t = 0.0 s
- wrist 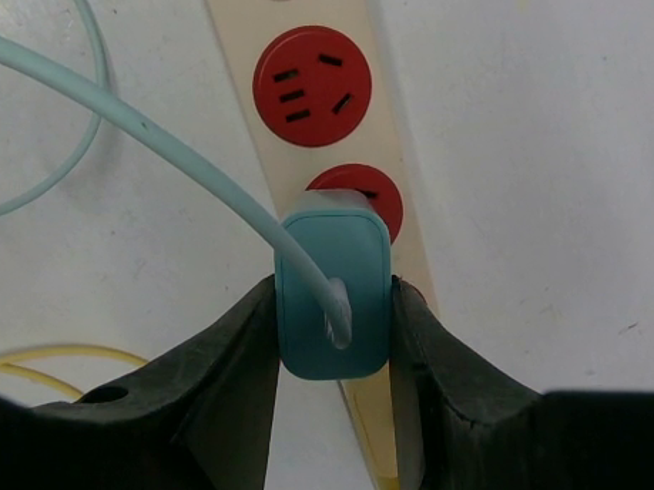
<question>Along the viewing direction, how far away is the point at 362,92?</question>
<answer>6.8 inches</answer>
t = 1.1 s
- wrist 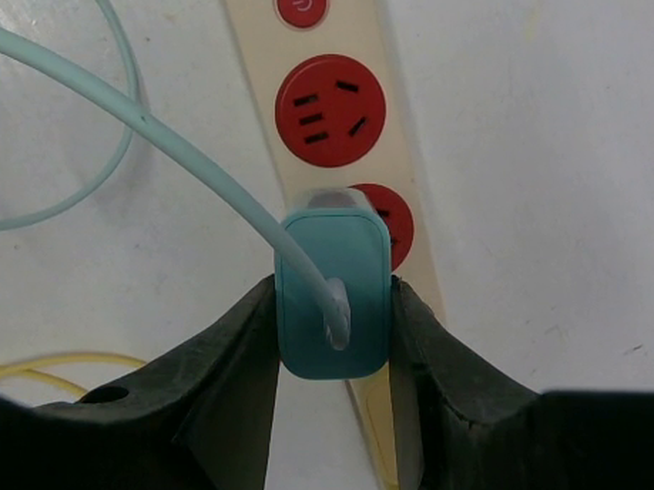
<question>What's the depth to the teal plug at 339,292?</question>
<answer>5.0 inches</answer>
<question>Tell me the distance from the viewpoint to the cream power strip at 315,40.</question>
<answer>6.9 inches</answer>
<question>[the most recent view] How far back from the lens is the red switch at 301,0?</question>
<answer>6.7 inches</answer>
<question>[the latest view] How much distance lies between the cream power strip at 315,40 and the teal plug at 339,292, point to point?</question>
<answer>3.5 inches</answer>
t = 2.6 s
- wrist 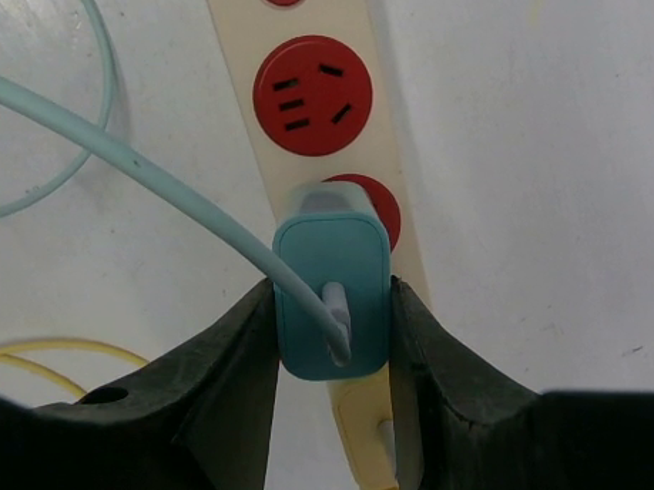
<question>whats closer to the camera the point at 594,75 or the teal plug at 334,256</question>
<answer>The teal plug at 334,256</answer>
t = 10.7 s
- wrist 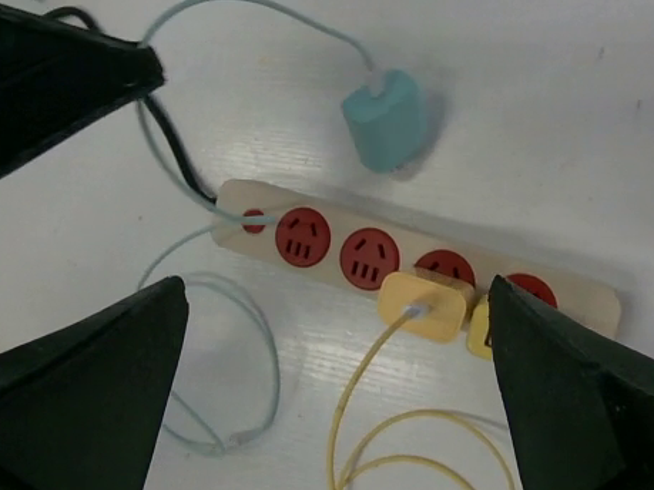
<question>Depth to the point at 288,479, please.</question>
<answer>15.4 inches</answer>
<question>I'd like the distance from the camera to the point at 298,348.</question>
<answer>15.1 inches</answer>
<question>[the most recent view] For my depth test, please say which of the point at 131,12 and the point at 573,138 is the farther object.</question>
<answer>The point at 131,12</answer>
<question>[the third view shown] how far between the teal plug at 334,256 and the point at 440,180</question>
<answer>4.1 inches</answer>
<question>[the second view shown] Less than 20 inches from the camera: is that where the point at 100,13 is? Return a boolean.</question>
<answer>True</answer>
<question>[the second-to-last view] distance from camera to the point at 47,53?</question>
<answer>7.2 inches</answer>
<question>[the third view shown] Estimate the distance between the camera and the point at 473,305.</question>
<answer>9.6 inches</answer>
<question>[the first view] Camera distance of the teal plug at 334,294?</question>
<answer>4.9 inches</answer>
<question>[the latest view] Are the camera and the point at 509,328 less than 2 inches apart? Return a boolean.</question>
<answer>False</answer>
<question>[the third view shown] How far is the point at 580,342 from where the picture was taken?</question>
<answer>10.3 inches</answer>
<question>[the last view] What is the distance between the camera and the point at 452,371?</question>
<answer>13.5 inches</answer>
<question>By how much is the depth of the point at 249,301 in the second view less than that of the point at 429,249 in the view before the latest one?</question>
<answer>4.2 inches</answer>
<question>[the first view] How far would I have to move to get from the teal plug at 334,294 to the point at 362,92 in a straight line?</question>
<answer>3.0 inches</answer>
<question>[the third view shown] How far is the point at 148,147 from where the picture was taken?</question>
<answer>7.8 inches</answer>
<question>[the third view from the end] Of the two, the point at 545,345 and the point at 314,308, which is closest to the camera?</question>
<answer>The point at 314,308</answer>
